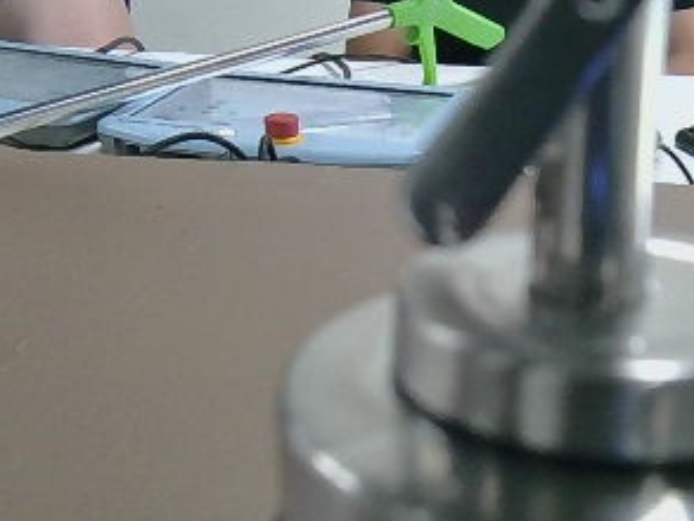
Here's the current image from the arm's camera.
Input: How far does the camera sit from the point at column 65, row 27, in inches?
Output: Looks like 57.9 in.
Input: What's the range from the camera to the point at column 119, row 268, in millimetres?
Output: I'd estimate 515 mm.
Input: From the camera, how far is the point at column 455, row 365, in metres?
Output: It's roughly 0.204 m from the lens.
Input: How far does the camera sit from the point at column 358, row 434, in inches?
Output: 8.4 in, roughly.
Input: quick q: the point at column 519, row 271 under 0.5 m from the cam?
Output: yep
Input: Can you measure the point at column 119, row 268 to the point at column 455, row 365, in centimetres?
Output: Best guess: 33.5 cm.
